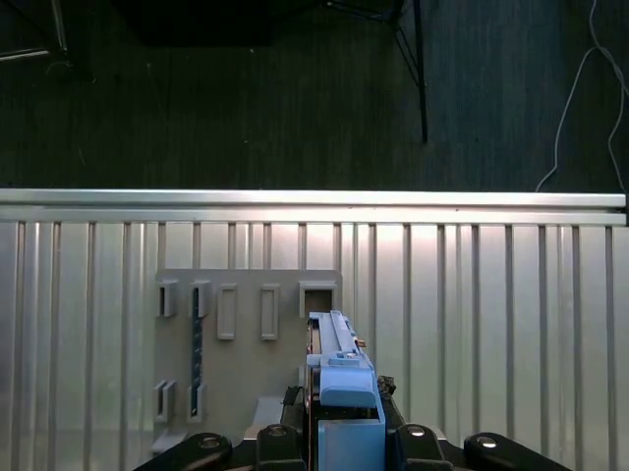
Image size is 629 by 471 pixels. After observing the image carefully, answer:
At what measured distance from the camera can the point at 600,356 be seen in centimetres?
44.4

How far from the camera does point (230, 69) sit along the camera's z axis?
127.0 cm

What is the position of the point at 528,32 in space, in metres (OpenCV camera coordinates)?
(0.736, -0.715, 1.323)

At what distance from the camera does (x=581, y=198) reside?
44.9cm

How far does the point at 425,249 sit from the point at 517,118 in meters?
1.113

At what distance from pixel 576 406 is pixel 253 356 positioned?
0.374 meters

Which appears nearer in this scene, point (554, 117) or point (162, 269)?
point (162, 269)

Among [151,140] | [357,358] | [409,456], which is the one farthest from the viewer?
[151,140]

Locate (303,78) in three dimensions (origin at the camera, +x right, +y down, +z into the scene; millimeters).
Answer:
(-38, -532, 1277)

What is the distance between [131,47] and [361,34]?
760 mm

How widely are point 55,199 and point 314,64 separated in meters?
1.044

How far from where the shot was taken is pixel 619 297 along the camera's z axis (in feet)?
1.464

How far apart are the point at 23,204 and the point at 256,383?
0.334 meters

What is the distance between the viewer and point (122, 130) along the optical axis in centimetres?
125.6

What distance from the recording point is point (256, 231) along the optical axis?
440mm

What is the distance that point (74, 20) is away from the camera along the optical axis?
125.9cm

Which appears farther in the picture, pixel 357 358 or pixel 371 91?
pixel 371 91

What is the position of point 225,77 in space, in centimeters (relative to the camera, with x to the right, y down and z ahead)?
(-29.2, -53.6, 126.9)

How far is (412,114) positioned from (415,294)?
0.995 metres

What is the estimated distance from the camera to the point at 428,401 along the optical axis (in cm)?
43.8

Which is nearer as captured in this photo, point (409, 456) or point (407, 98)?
point (409, 456)

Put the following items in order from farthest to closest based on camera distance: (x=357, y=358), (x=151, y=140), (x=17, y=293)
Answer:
(x=151, y=140)
(x=17, y=293)
(x=357, y=358)

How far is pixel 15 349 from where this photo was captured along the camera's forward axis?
0.428 m
